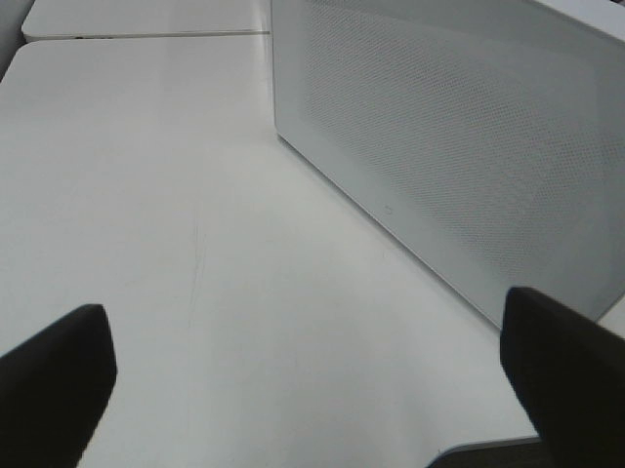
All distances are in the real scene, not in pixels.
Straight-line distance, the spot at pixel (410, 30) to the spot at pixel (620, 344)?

10.3 inches.

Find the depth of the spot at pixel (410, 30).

12.2 inches.

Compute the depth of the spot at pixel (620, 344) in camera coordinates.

3.5 inches.

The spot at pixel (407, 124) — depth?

13.9 inches.

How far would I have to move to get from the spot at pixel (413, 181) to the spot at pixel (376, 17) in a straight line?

4.9 inches.

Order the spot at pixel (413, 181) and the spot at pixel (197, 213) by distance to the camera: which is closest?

The spot at pixel (413, 181).

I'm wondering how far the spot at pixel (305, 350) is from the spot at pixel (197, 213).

6.9 inches.

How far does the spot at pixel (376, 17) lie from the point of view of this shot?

12.9 inches.

